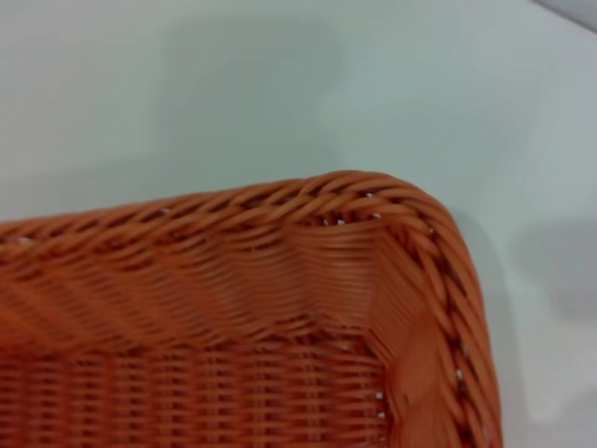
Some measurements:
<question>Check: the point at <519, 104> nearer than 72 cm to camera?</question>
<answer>yep</answer>
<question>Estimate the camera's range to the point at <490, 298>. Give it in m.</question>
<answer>0.287 m</answer>
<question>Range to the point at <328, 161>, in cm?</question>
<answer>30.8 cm</answer>
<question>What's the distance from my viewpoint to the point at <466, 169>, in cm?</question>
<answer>30.7 cm</answer>
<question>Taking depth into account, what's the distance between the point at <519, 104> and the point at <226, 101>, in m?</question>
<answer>0.165 m</answer>
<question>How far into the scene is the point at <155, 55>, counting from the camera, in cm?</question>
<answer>33.2 cm</answer>
